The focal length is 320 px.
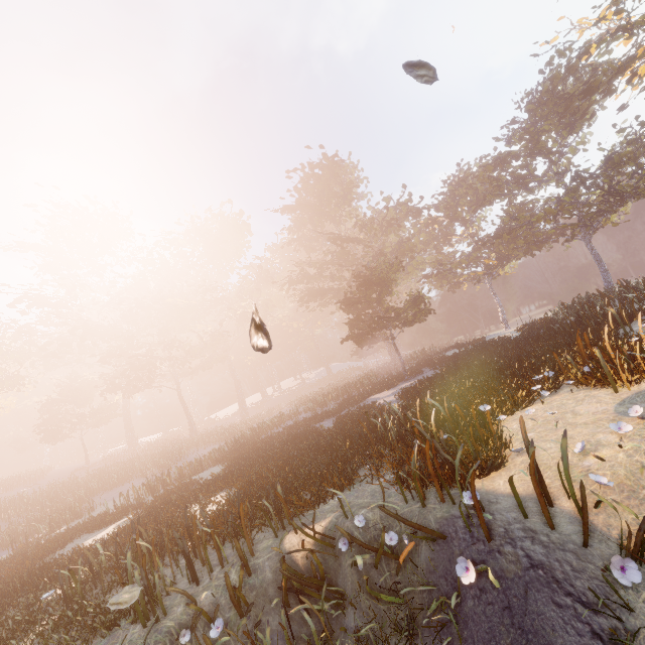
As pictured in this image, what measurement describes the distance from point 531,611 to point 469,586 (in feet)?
2.63

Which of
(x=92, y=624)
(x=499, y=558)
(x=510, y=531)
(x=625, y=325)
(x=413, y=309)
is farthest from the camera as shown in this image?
(x=413, y=309)

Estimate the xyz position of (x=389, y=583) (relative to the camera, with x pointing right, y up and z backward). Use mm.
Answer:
(1078, -4191, -5188)

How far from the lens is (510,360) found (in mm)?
13836

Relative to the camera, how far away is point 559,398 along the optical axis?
7848mm

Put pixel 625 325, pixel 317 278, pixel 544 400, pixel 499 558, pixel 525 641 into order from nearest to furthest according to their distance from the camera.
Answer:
1. pixel 525 641
2. pixel 499 558
3. pixel 544 400
4. pixel 625 325
5. pixel 317 278

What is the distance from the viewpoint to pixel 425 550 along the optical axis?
16.0 feet

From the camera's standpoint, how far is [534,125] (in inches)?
1059

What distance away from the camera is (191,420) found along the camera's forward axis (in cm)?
4497

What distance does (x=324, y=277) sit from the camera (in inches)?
1344

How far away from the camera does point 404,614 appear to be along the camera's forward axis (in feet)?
15.2

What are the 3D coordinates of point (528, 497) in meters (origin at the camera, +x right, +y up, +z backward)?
(3.00, -2.55, -4.70)

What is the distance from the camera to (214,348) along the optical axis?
5025cm

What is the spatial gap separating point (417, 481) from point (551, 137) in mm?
32727

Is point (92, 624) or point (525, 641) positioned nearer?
point (525, 641)

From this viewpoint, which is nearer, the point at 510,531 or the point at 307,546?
the point at 510,531

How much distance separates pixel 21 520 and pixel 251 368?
2081 inches

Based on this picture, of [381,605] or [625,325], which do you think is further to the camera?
[625,325]

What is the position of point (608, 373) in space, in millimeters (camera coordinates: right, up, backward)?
(6094, -1086, -6879)

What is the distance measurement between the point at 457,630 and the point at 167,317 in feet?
158

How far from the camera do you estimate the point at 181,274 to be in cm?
5156

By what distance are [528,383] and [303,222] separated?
3559cm

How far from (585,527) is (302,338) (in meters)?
74.5
